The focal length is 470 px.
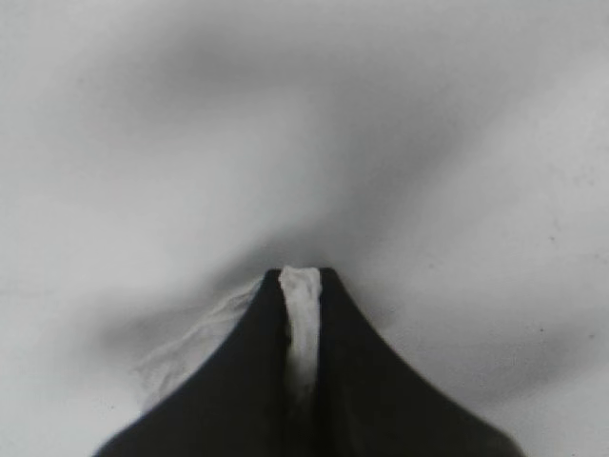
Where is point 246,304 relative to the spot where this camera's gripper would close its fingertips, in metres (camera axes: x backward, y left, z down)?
(-0.003, 0.015, -0.001)

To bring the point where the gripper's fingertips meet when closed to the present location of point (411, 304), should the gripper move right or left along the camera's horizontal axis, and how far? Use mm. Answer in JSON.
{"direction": "right", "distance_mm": 29}

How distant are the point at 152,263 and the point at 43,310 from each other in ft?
0.118

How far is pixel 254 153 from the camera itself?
0.354 ft

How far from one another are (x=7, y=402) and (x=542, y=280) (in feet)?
0.527

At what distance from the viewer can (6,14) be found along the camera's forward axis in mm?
96

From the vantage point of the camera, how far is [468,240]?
0.116 meters

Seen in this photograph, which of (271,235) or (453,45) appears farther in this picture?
(271,235)

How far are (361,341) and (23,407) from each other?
121mm

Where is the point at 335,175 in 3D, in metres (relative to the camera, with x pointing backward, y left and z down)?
(-0.110, -0.007, -0.008)

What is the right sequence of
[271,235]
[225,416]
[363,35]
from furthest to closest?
[271,235] > [363,35] > [225,416]

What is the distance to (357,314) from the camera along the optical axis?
9.4cm

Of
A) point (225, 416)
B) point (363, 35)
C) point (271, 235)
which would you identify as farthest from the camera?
point (271, 235)

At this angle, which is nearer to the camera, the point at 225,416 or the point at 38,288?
the point at 225,416

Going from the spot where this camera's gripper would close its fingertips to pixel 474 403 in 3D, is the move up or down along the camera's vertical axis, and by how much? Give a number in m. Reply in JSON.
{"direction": "down", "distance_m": 0.032}

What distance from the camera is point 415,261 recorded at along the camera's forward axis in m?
0.119

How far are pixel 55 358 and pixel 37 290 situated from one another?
0.079ft

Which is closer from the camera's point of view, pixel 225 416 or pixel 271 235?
pixel 225 416

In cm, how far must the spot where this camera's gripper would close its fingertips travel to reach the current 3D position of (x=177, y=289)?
3.4

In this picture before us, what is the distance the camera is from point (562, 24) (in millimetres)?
94

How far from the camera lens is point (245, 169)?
0.359 feet

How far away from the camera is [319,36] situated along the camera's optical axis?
9.6cm

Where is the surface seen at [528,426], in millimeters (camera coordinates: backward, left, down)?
(-144, -68, 66)

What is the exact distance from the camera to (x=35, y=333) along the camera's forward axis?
0.133 m

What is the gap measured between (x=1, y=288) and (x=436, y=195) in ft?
0.381

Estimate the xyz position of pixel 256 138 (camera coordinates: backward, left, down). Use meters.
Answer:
(-0.106, 0.011, -0.017)

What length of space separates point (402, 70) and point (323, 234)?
0.043 m
